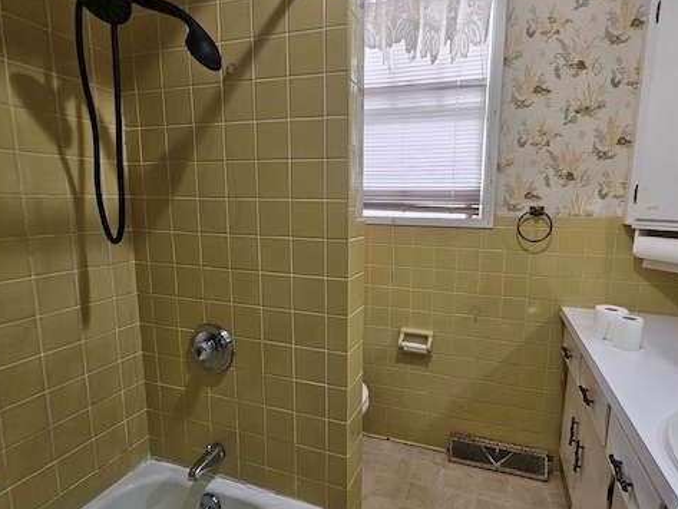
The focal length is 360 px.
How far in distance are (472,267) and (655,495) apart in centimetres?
119

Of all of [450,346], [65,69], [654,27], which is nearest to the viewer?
[65,69]

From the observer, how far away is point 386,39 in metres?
1.77

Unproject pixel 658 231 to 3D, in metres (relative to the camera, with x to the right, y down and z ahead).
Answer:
(1.38, -0.10, 1.41)

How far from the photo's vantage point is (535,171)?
1.63 meters

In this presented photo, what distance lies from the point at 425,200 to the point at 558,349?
99 cm

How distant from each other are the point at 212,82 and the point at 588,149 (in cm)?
156

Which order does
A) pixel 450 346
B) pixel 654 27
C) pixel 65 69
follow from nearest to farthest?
pixel 65 69, pixel 654 27, pixel 450 346

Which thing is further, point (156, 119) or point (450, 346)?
point (450, 346)

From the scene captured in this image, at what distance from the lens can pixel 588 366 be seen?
45.9 inches

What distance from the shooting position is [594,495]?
1.06m

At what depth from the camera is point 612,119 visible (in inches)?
58.4

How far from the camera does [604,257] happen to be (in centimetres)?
155

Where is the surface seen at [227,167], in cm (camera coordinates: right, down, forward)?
(-32, -26, 112)

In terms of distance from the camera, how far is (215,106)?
3.65 ft

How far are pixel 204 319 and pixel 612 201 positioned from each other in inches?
69.6

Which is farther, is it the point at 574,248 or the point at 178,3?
the point at 574,248

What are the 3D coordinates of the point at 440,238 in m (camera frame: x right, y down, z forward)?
(0.53, -0.08, 1.81)

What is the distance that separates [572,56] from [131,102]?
1758 mm

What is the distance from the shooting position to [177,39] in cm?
114

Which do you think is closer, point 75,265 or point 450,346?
point 75,265

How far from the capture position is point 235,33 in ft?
3.48

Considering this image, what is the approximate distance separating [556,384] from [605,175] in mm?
1025
